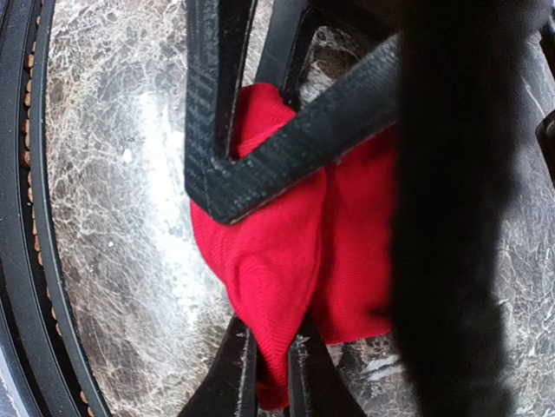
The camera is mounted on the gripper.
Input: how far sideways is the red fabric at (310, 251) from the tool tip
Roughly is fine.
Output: 1 cm right
